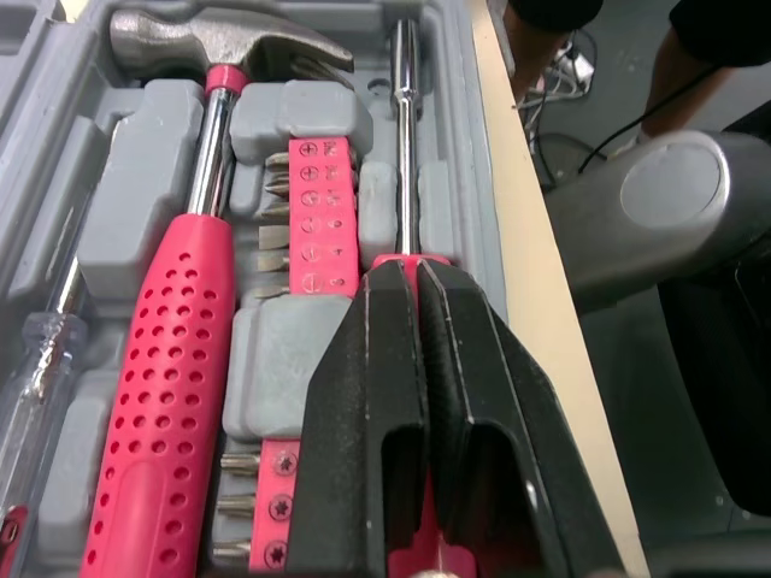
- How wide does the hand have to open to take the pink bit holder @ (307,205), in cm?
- 1.6 cm
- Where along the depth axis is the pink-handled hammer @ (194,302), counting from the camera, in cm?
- 10.3 cm
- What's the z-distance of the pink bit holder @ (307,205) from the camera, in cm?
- 11.7 cm
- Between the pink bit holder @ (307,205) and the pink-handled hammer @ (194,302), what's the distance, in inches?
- 1.4 in
